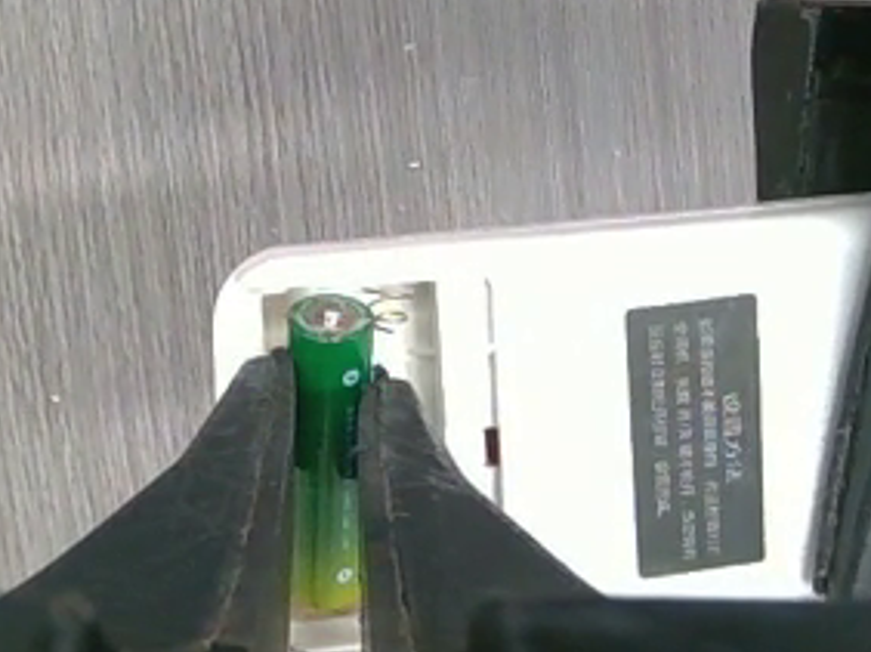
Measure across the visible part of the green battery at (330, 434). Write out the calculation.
Actual span ≈ 3.7 cm
Opposite edges: (330, 295), (330, 616)
Span in pixels = 616 − 295 = 321 px
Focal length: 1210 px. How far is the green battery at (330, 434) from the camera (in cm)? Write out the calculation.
Distance = focal length × actual span ÷ span in pixels = 1210 × 3.7 ÷ 321 = 13.9 cm
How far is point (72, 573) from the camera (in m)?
0.082
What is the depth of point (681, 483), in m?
0.153
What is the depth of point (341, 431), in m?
0.132
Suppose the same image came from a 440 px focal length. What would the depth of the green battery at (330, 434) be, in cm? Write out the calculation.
Distance = focal length × actual span ÷ span in pixels = 440 × 3.7 ÷ 321 = 5.1 cm
